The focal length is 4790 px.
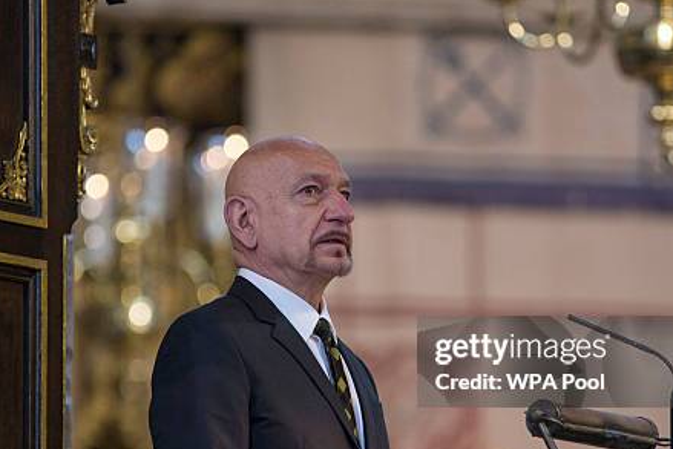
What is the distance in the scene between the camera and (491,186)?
867 inches

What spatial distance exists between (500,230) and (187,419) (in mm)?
14074

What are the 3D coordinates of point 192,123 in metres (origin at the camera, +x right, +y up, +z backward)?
(-0.71, 0.50, -23.50)

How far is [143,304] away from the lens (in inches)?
880

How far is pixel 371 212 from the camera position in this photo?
2186 cm

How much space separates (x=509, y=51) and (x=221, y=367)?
14239 mm

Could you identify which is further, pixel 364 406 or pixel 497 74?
pixel 497 74

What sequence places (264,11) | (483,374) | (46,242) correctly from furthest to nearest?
(264,11) → (46,242) → (483,374)

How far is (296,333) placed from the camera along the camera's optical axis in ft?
27.9

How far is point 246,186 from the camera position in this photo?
8.70m

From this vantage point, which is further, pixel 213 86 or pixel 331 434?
pixel 213 86

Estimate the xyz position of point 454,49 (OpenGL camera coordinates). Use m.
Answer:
(0.55, 0.81, -22.18)

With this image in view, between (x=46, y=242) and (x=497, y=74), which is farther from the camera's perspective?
(x=497, y=74)

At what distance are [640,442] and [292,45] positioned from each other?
14.1m

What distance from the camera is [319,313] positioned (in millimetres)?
8687

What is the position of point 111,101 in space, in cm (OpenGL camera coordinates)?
(-108, 59, -2302)

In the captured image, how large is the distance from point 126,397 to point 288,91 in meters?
1.68

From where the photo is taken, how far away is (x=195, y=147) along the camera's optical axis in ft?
76.2

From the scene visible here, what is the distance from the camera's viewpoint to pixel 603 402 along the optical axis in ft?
27.3

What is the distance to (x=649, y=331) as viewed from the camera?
835 centimetres

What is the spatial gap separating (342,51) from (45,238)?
12.5 m

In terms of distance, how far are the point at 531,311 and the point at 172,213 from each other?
6.55 ft

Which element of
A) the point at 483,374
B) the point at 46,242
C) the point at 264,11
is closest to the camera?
the point at 483,374
